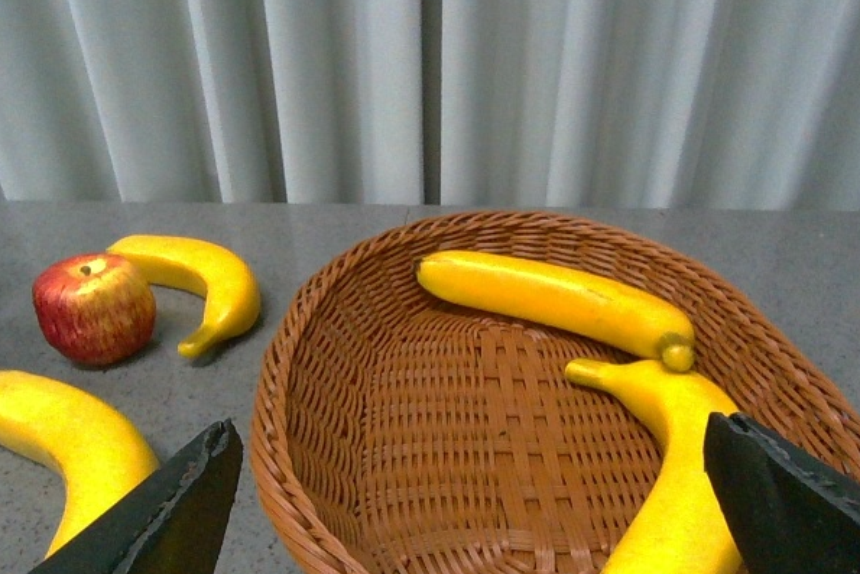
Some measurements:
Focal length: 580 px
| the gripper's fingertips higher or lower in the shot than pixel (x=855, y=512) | higher |
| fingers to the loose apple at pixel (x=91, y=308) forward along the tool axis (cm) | 23.3 |
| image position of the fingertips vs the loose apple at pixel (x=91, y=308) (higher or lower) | lower |
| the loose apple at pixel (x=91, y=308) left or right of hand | left |
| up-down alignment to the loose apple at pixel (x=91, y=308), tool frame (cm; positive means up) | -11.4 |
